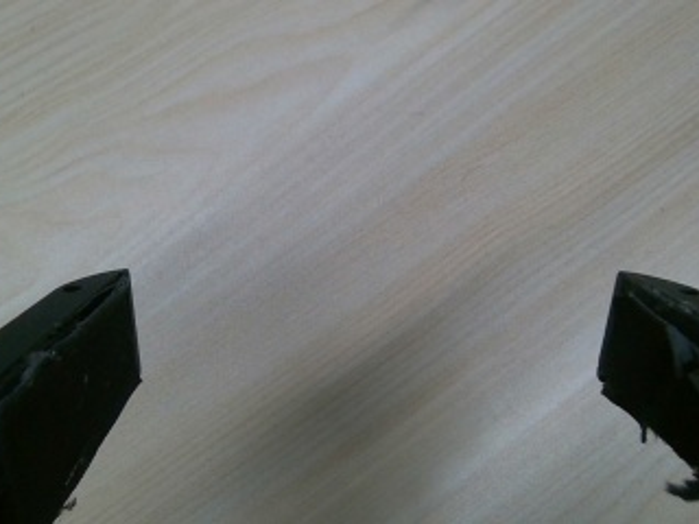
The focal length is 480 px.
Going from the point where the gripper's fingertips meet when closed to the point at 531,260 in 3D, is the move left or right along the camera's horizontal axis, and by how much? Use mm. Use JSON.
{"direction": "right", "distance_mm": 54}

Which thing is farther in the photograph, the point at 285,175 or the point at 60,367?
the point at 285,175

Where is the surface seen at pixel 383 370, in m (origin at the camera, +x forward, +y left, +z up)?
(0.143, -0.010, -0.032)

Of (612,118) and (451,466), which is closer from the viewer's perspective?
(451,466)

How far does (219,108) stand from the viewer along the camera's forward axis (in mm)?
162

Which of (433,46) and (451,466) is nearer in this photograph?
(451,466)

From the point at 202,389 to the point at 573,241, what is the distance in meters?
0.125

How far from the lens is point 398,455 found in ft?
0.450

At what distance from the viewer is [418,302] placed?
0.148 m

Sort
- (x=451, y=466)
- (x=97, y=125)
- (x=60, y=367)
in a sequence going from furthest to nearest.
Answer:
(x=97, y=125)
(x=451, y=466)
(x=60, y=367)

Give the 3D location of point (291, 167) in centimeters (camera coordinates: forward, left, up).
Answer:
(15.8, 2.0, 3.2)

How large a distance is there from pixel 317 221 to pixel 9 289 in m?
0.101

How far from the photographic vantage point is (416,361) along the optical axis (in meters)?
0.144

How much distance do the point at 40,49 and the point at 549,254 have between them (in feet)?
0.629

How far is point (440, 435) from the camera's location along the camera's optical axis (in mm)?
139

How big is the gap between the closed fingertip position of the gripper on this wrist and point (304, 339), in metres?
0.039

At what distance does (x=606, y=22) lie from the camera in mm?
175

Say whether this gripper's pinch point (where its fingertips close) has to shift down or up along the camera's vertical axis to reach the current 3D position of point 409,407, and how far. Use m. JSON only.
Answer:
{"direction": "down", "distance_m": 0.035}

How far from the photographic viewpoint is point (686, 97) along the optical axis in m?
0.167

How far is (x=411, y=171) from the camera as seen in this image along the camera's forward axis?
159mm

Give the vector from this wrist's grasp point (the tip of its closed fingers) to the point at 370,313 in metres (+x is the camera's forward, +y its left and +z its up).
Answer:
(0.033, -0.002, -0.008)

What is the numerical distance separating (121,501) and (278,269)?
81 mm

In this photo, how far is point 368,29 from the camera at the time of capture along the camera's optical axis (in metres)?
0.171

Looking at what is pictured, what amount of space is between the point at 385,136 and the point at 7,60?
14.0 cm

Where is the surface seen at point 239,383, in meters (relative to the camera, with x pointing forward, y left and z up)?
(0.141, 0.033, -0.036)

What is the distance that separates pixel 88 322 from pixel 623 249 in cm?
15.3

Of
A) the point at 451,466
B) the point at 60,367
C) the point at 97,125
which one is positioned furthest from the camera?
the point at 97,125
